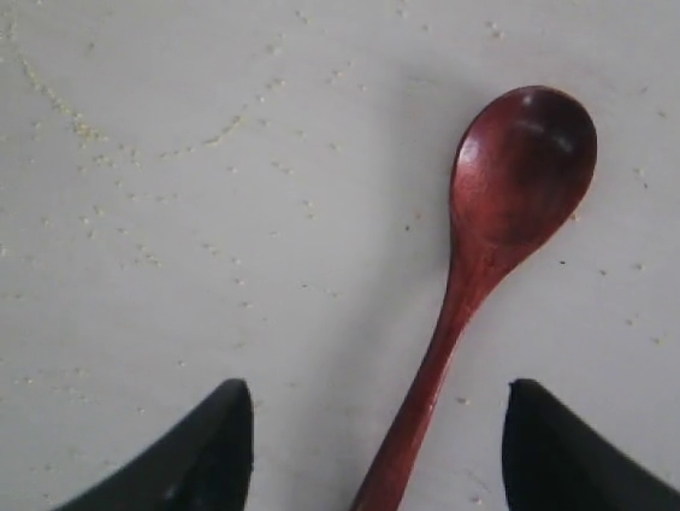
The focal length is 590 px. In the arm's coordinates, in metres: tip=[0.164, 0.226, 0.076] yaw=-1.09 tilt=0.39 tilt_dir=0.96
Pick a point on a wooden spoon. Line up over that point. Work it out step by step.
Wooden spoon: at (525, 159)
Going straight down, the gripper lands at: (421, 357)
Error right in the picture ~ 0.032 m
Error up in the picture ~ 0.065 m
Picture right, in the arm's axes = (cos(yaw), sin(yaw)) = (cos(-1.09), sin(-1.09)) = (0.462, -0.887)
Picture up, in the arm's axes = (-sin(yaw), cos(yaw)) = (0.887, 0.462)
Move = error right * picture right + error up * picture up = 0.032 * (0.462, -0.887) + 0.065 * (0.887, 0.462) = (0.072, 0.002) m
New position = tip + move = (0.164, 0.226) + (0.072, 0.002) = (0.236, 0.228) m
Distance to move = sqrt(0.072**2 + 0.002**2) = 0.072 m
Lined up before moving (within 0.02 m)? 0.072 >= 0.02, so no
